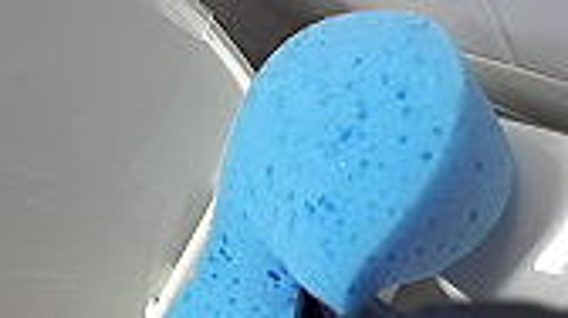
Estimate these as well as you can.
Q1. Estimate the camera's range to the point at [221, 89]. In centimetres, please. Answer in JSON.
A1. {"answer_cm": 25.0}

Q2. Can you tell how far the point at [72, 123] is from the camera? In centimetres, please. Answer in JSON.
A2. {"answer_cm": 22.9}

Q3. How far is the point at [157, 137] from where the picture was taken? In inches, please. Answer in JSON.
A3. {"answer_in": 9.9}

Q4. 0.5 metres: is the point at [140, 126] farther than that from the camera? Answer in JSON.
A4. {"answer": false}

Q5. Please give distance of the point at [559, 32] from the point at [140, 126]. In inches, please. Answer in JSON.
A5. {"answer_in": 10.3}

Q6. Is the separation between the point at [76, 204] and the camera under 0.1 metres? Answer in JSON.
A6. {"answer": false}

